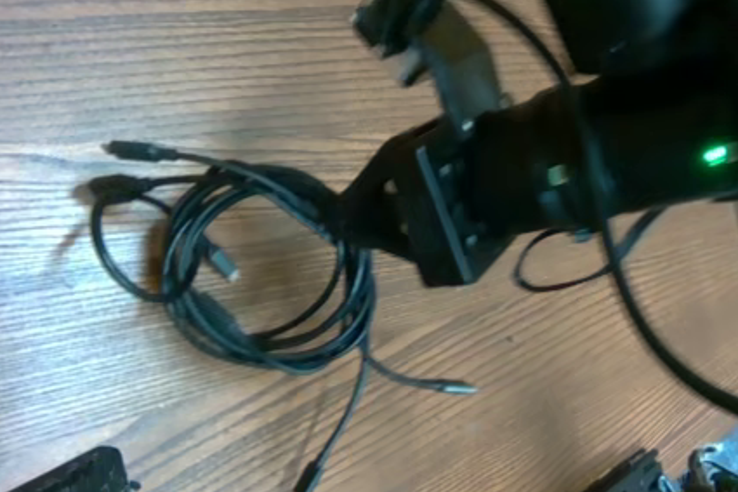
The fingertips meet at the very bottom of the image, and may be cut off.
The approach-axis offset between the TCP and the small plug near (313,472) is 220 mm.
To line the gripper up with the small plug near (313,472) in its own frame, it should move 66 mm left and 216 mm down.
